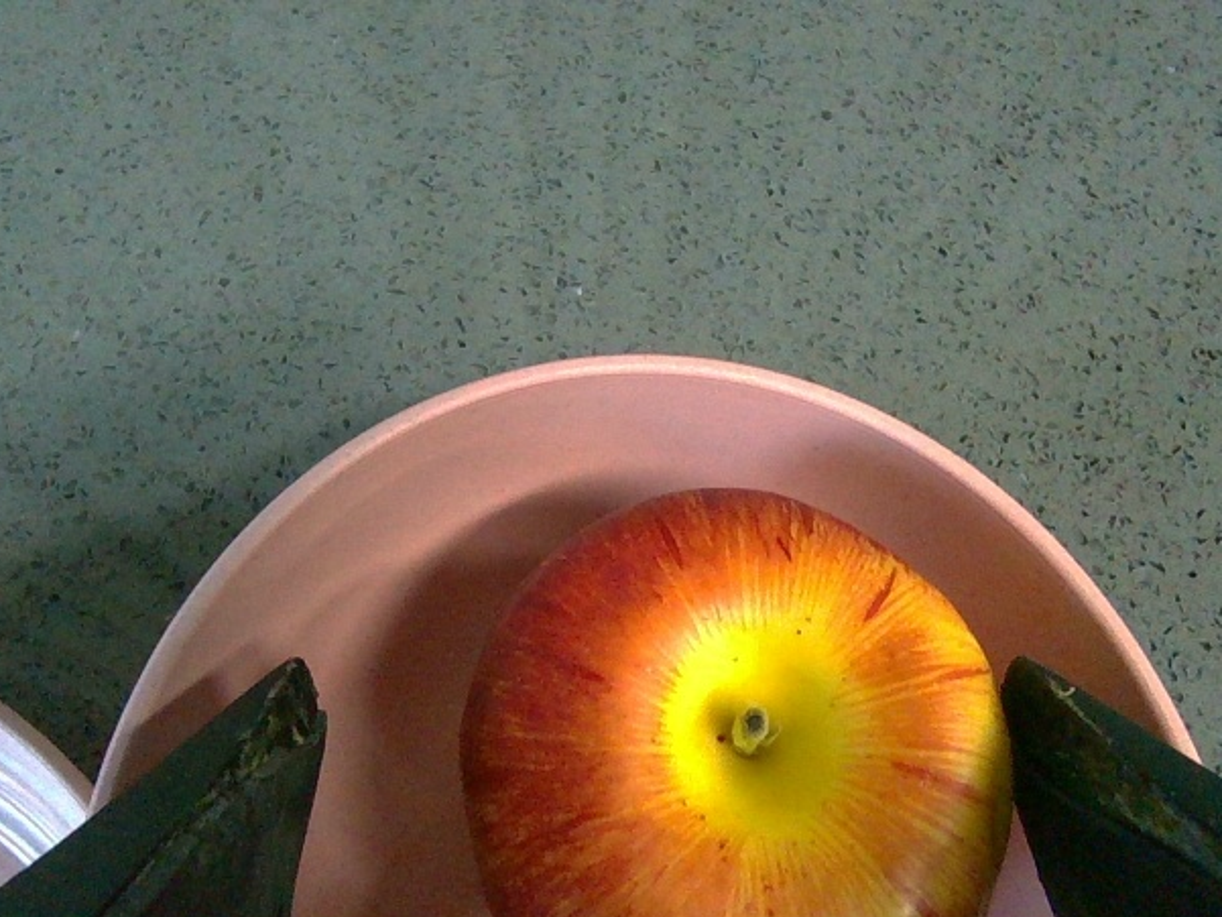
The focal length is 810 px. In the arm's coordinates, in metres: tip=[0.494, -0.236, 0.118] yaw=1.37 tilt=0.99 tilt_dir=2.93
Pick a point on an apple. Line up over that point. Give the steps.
Apple: at (737, 747)
Spot straight below the gripper: (642, 669)
Gap right in the picture ≈ 0.008 m
Gap up in the picture ≈ -0.012 m
Picture right, in the arm's axes = (cos(yaw), sin(yaw)) = (cos(1.37), sin(1.37)) = (0.199, 0.980)
Picture up, in the arm's axes = (-sin(yaw), cos(yaw)) = (-0.980, 0.199)
Move = gap right × picture right + gap up × picture up = 0.008 × (0.199, 0.980) + (-0.012) × (-0.980, 0.199) = (0.013, 0.005) m
New position = tip + move = (0.494, -0.236) + (0.013, 0.005) = (0.507, -0.231) m
Length of the move = √(0.013² + 0.005²) = 0.014 m
Lined up before the move (within 0.02 m)? 0.014 < 0.02, so yes
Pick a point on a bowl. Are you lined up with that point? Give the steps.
Bowl: at (379, 570)
Spot straight below the gripper: (642, 669)
Gap right in the picture ≈ -0.039 m
Gap up in the picture ≈ 0.021 m
Picture right, in the arm's axes = (cos(yaw), sin(yaw)) = (cos(1.37), sin(1.37)) = (0.199, 0.980)
Picture up, in the arm's axes = (-sin(yaw), cos(yaw)) = (-0.980, 0.199)
Move = gap right × picture right + gap up × picture up = -0.039 × (0.199, 0.980) + 0.021 × (-0.980, 0.199) = (-0.028, -0.034) m
New position = tip + move = (0.494, -0.236) + (-0.028, -0.034) = (0.466, -0.270) m
Length of the move = √((-0.028)² + (-0.034)²) = 0.044 m
Lined up (within 0.02 m)? 0.044 ≥ 0.02, so no
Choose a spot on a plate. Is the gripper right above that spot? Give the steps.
Plate: at (5, 798)
Spot straight below the gripper: (642, 669)
Gap right in the picture ≈ -0.092 m
Gap up in the picture ≈ -0.014 m
Picture right, in the arm's axes = (cos(yaw), sin(yaw)) = (cos(1.37), sin(1.37)) = (0.199, 0.980)
Picture up, in the arm's axes = (-sin(yaw), cos(yaw)) = (-0.980, 0.199)
Move = gap right × picture right + gap up × picture up = -0.092 × (0.199, 0.980) + (-0.014) × (-0.980, 0.199) = (-0.005, -0.093) m
New position = tip + move = (0.494, -0.236) + (-0.005, -0.093) = (0.489, -0.329) m
Length of the move = √((-0.005)² + (-0.093)²) = 0.093 m
Lined up (within 0.02 m)? 0.093 ≥ 0.02, so no
